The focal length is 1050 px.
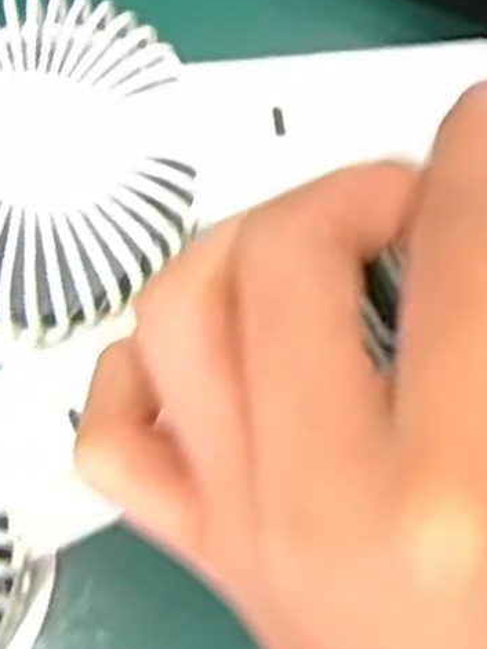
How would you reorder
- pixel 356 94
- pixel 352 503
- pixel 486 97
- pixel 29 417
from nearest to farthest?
1. pixel 352 503
2. pixel 486 97
3. pixel 29 417
4. pixel 356 94

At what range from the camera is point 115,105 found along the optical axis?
23.3 centimetres

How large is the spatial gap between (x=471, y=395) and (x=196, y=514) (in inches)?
2.32

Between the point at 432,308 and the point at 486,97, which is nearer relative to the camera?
the point at 432,308

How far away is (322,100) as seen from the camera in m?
0.248

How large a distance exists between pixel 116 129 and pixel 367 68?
6.6 centimetres

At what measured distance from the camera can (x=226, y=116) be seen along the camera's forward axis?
24.1 cm

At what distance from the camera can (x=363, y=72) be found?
25.4 cm

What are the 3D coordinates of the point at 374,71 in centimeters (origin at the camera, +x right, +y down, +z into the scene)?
(3.2, -6.2, 25.5)

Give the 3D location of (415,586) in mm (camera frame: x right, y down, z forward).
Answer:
(24, 37, 157)

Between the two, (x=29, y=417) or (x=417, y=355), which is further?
(x=29, y=417)

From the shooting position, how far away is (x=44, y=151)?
231 mm

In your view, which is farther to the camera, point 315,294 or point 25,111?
point 25,111

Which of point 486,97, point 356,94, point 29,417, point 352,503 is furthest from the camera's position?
point 356,94

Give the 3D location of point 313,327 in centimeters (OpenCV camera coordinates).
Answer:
(1.1, 0.0, 17.0)

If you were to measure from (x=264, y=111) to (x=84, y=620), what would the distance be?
0.413 feet

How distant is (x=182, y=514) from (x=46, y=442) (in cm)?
4.5

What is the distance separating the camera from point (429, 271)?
0.558 ft

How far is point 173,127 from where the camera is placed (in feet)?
0.777

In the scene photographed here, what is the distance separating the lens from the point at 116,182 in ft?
0.761

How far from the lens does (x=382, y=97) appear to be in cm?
25.1

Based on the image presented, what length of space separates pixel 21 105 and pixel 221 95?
0.153ft

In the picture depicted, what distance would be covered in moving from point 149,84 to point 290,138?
0.115ft
